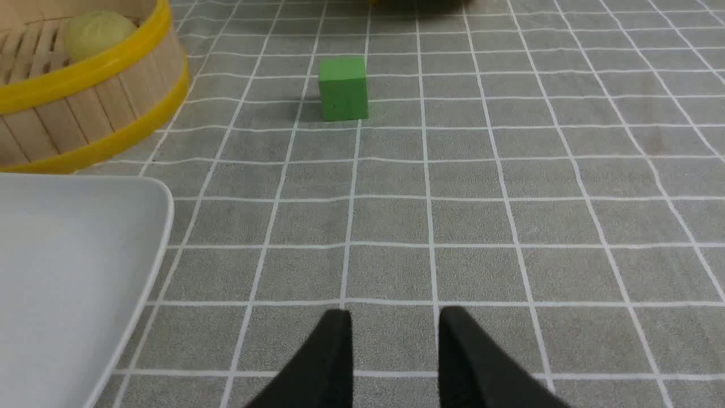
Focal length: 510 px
Q: Please determine how far apart the spot at column 436, row 246 and the spot at column 156, row 140 are. Use inches. Digits only.
A: 9.1
Q: What's the z-distance of the spot at column 679, row 239 from the camera? Use inches. Digits only.
A: 11.6
Q: Tell me the distance from the camera to the spot at column 562, row 379. Use inches. Digits only.
A: 9.2
Q: Which has the larger distance to the camera, the spot at column 619, row 135 or the spot at column 706, row 39?
A: spot at column 706, row 39
